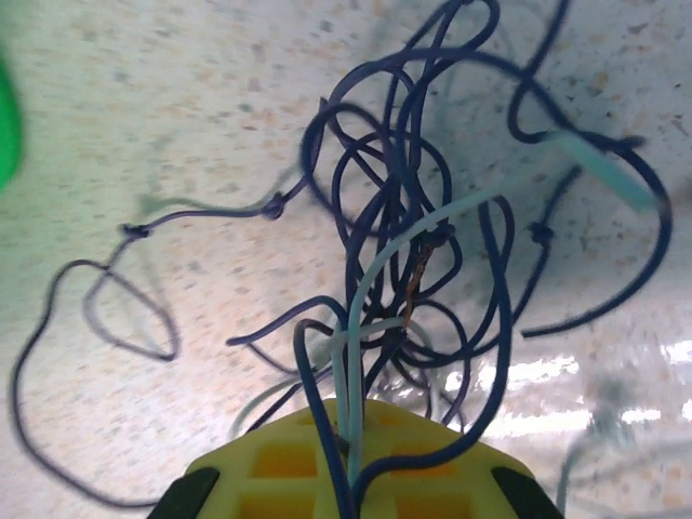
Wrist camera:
- the surface at (248, 103) z distance from camera: 124 mm
- the surface at (433, 244) range from camera: 105 mm
- the surface at (202, 314) depth value: 156 mm
- the surface at (484, 277)–the surface at (202, 314) distance: 101 mm
- greater camera distance (the surface at (488, 197), the surface at (204, 229)): the surface at (204, 229)
- the surface at (488, 197)–the surface at (204, 229) distance: 92 mm
